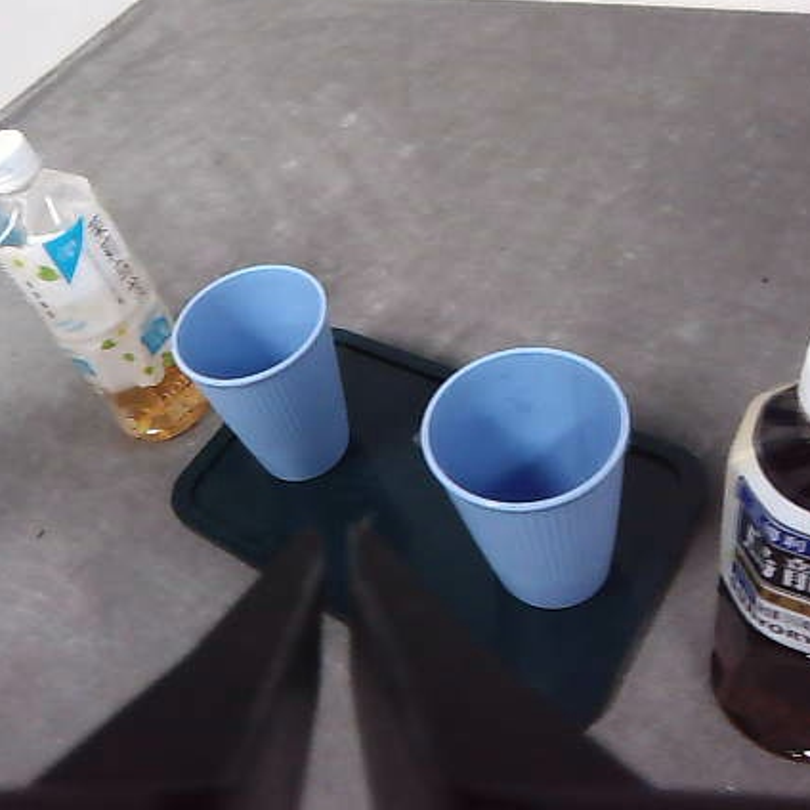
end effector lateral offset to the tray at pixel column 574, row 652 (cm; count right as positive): +10.8
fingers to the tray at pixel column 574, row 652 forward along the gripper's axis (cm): 20.7
